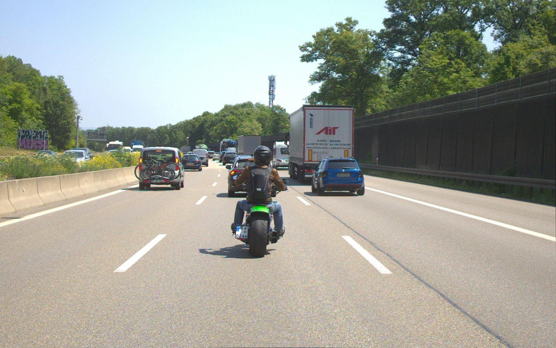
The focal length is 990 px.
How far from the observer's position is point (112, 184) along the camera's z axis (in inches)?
1602

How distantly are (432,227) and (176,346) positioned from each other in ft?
45.4

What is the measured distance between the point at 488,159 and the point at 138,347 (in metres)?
43.4

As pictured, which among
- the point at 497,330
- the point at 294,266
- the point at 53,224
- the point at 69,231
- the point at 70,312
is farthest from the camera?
the point at 53,224

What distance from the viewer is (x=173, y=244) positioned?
16597 millimetres

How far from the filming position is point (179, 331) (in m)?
8.59

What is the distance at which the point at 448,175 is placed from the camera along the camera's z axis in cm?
5421

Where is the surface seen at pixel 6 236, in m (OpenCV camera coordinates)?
(-4.91, 1.19, 18.04)

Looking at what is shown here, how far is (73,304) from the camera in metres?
10.1

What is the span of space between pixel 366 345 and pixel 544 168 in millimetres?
33499

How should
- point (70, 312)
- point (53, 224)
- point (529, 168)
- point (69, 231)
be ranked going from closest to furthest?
point (70, 312) → point (69, 231) → point (53, 224) → point (529, 168)

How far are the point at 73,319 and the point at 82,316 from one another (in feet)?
0.39

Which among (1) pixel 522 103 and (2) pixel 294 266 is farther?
(1) pixel 522 103

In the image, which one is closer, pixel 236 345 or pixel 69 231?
pixel 236 345

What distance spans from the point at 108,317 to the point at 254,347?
6.58 ft

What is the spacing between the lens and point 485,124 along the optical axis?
5025 centimetres

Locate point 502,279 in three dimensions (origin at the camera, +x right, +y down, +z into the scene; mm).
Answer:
(2812, 1348, 12334)

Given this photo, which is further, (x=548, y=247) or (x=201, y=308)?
(x=548, y=247)

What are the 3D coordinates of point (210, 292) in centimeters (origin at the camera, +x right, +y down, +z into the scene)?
(-72, 133, 1093)

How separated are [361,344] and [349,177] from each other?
29.1 meters

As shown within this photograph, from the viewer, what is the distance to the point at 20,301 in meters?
10.2

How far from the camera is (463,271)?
13.2 m

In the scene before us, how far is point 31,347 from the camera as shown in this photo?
779cm
